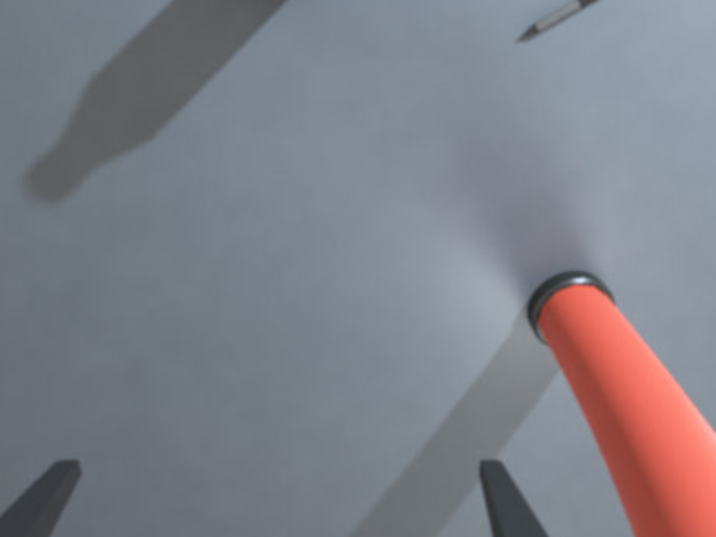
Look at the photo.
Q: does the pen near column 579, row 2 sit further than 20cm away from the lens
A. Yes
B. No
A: A
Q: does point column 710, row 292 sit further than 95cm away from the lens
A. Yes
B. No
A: B
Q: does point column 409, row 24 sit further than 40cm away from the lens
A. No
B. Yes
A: B
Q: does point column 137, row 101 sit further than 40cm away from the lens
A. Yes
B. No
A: A
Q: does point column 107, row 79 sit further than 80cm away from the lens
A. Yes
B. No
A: B
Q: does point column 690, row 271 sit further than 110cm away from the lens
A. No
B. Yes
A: A
